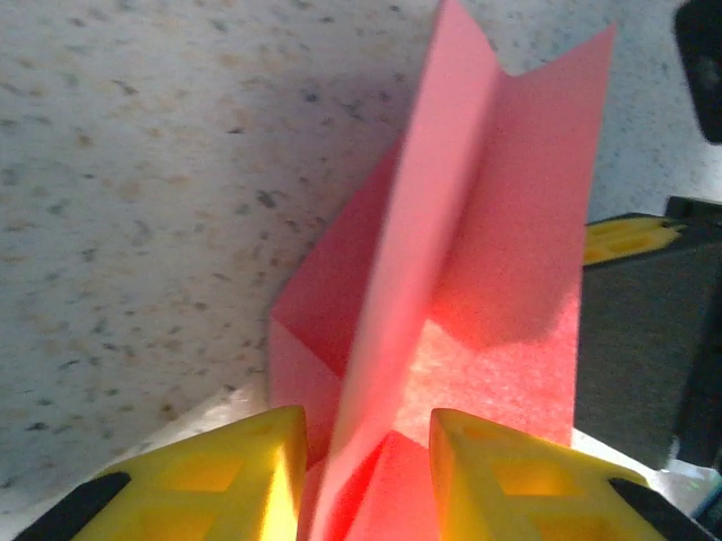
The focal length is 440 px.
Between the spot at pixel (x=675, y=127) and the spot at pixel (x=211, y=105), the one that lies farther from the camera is the spot at pixel (x=675, y=127).
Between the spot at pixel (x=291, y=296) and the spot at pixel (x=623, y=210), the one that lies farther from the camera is the spot at pixel (x=623, y=210).
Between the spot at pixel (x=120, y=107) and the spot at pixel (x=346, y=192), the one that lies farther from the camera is the spot at pixel (x=346, y=192).
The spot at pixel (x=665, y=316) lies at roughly 9.9cm from the camera.
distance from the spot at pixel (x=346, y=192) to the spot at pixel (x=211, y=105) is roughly 3.8cm
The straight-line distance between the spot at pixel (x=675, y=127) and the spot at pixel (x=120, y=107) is 23.0cm.
